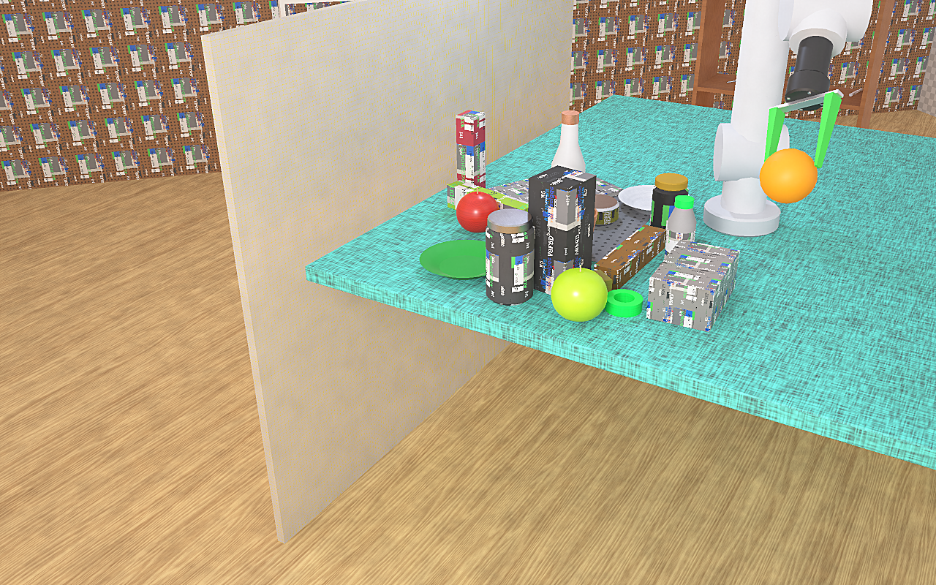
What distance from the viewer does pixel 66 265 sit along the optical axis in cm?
314.6

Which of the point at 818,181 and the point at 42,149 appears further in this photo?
the point at 42,149

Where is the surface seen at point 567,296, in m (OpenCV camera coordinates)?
(0.145, 0.006, 1.259)

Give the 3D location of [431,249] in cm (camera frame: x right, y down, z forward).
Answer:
(-6.4, -7.4, 149.7)

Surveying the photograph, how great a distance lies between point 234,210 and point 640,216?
2.486 feet

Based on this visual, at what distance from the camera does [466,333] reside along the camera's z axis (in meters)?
2.357

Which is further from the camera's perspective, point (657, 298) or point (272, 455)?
point (272, 455)

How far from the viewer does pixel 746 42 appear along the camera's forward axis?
1.461 meters

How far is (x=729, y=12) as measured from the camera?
4267 mm

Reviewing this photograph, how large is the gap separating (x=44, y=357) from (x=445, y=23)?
5.210 feet

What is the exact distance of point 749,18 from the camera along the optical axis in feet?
4.738

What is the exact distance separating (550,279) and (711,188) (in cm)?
60.1

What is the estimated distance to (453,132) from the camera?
6.756 feet

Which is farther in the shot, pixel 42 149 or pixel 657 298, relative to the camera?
pixel 42 149

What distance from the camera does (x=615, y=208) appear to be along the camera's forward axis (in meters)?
1.615

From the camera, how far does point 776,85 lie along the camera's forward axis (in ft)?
4.827

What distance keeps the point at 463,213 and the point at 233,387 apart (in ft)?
3.767
